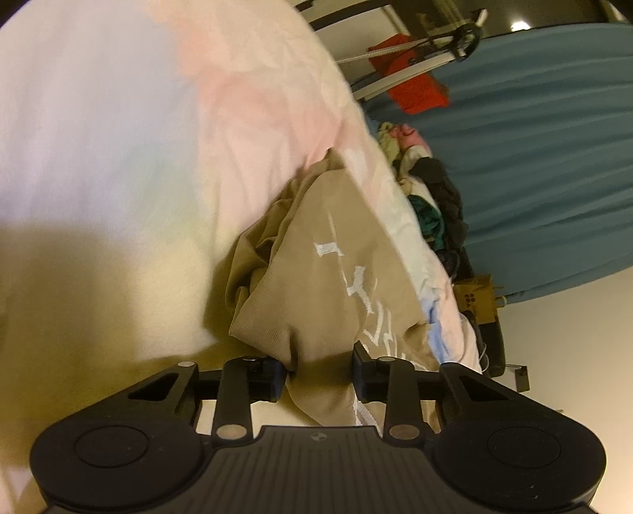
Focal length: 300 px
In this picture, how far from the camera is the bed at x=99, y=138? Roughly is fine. 4 inches
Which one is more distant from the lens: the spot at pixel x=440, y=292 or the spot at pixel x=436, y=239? the spot at pixel x=436, y=239
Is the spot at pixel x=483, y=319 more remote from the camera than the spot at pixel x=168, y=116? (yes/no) yes
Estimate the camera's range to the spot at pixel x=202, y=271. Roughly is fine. 6 inches
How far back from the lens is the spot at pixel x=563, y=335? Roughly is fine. 58 inches
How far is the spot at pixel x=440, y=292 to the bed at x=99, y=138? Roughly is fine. 25 inches
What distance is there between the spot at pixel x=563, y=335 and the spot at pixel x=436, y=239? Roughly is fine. 50 inches
